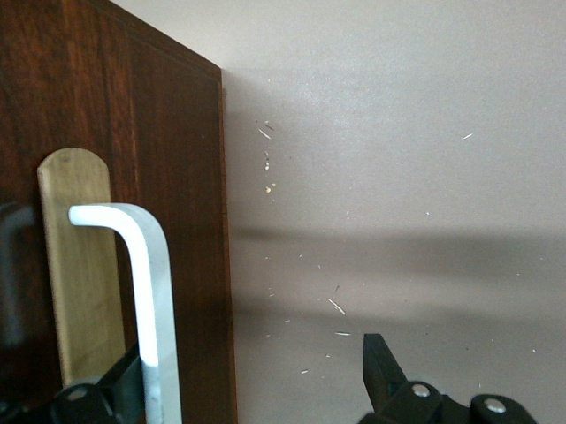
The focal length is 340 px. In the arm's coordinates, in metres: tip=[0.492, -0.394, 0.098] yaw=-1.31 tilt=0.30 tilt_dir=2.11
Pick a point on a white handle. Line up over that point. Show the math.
White handle: pixel (138, 227)
Spot straight below the gripper: (312, 272)
Error right in the image ≈ -0.028 m
Error up in the image ≈ 0.066 m
Image right, in the arm's axes = (cos(yaw), sin(yaw)) = (cos(-1.31), sin(-1.31)) = (0.258, -0.966)
Image up, in the arm's axes = (-sin(yaw), cos(yaw)) = (0.966, 0.258)
Move = error right * image right + error up * image up = -0.028 * (0.258, -0.966) + 0.066 * (0.966, 0.258) = (0.057, 0.044) m
Goal = tip + move = (0.492, -0.394) + (0.057, 0.044) = (0.549, -0.350) m
Length of the move = sqrt(0.057^2 + 0.044^2) = 0.072 m
Lined up already (within 0.02 m)? 0.072 >= 0.02, so no
